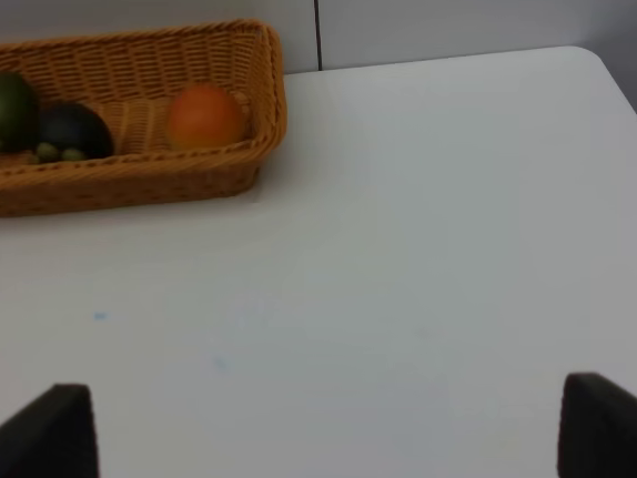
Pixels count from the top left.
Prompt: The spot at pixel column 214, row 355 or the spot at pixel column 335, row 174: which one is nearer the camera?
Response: The spot at pixel column 214, row 355.

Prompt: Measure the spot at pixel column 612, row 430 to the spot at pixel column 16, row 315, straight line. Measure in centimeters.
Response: About 46.1 cm.

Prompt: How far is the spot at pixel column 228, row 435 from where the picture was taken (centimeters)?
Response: About 40.4 cm.

